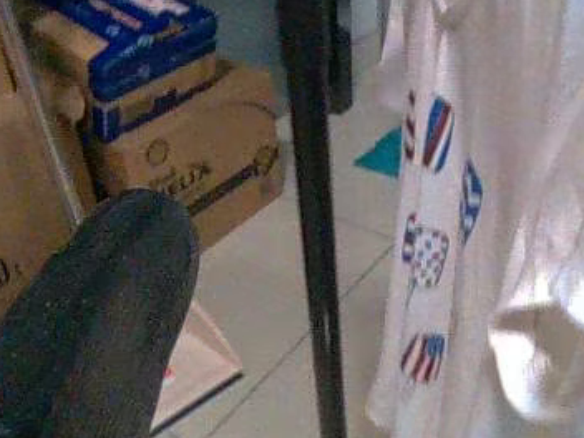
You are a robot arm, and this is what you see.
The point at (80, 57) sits 1015 mm from the camera.
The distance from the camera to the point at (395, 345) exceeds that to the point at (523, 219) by 298 mm.
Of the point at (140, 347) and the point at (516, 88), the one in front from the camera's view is the point at (140, 347).
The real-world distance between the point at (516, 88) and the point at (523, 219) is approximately 70 mm.
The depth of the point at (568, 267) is 275 mm.
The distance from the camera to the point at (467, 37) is 410 mm.
